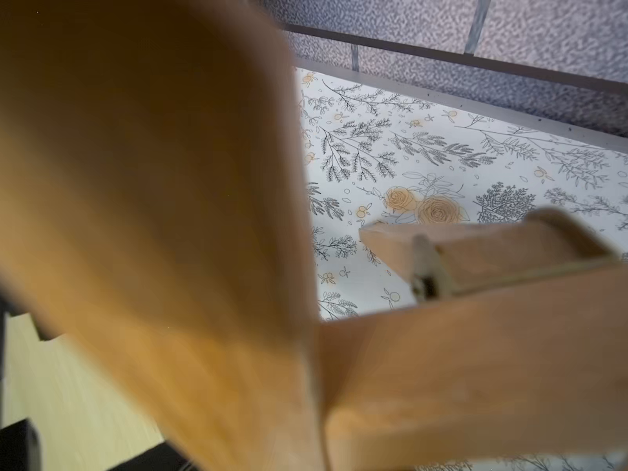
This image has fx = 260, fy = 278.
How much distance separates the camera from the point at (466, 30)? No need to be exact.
about 0.30 meters
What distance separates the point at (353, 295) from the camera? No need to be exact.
about 0.25 meters
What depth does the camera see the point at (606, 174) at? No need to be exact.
about 0.25 meters
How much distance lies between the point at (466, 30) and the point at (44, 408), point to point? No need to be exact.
about 0.57 meters
